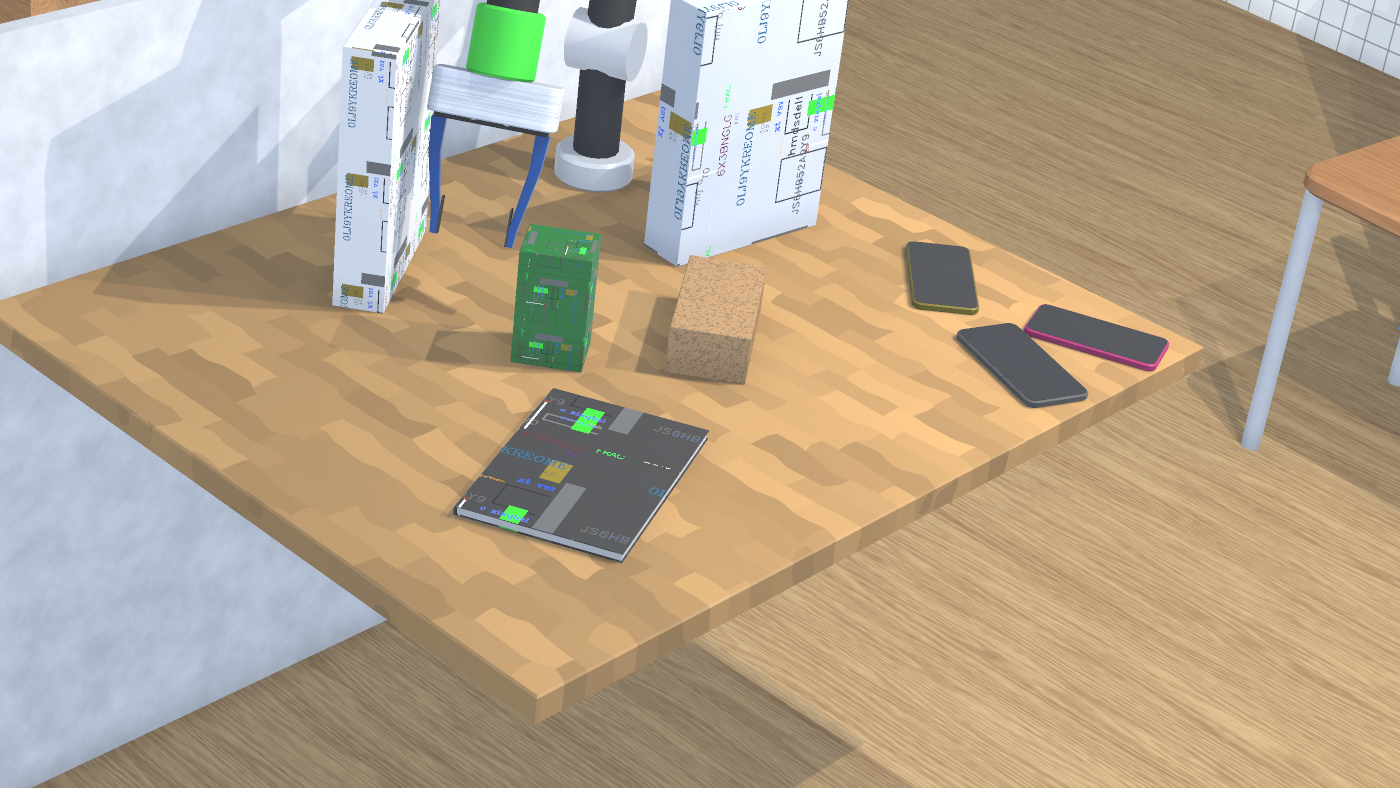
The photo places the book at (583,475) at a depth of 2.30 m.
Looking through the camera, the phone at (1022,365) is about 2.58 m away.
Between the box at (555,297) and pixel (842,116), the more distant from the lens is pixel (842,116).
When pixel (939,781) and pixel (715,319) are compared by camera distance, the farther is pixel (939,781).
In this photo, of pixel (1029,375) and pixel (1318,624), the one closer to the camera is pixel (1029,375).
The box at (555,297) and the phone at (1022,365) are 0.50 m apart.
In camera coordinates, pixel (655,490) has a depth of 2.29 m.
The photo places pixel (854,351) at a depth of 2.58 m.
